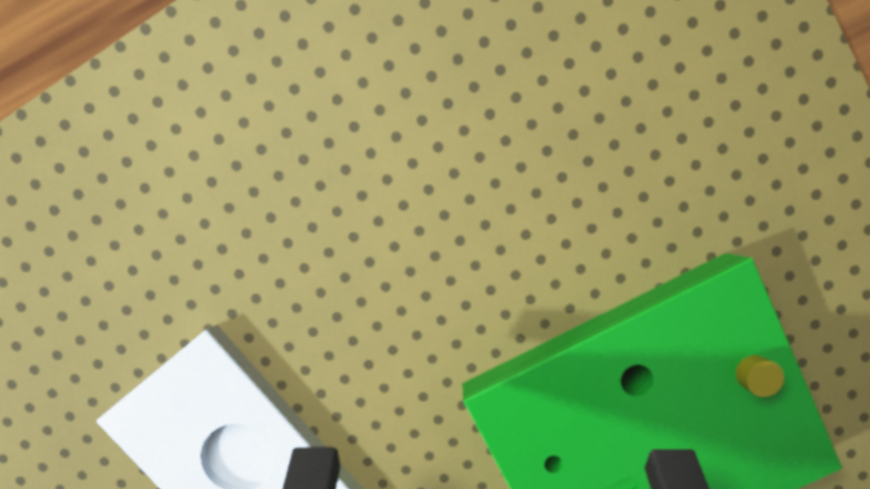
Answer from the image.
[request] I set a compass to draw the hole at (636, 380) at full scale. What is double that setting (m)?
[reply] Approximately 0.009 meters.
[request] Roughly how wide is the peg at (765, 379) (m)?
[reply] Approximately 0.010 meters.
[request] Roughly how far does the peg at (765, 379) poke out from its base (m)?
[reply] Approximately 0.006 meters.
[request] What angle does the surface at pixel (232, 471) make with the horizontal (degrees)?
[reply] Approximately 0 deg.
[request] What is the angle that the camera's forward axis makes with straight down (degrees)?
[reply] Approximately 4 deg.
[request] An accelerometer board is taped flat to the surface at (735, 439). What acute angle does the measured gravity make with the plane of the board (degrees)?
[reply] Approximately 90 deg.
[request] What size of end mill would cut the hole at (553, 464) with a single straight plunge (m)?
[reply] Approximately 0.005 meters.
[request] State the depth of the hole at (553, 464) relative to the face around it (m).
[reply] Approximately 0.010 meters.
